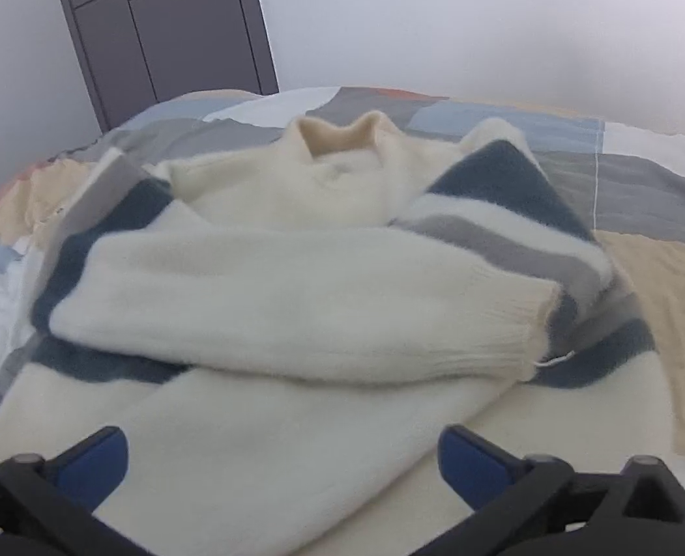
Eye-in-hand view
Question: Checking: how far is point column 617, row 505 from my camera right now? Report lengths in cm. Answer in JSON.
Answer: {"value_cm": 6.9}

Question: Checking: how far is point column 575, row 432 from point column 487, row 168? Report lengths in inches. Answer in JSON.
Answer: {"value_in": 9.1}

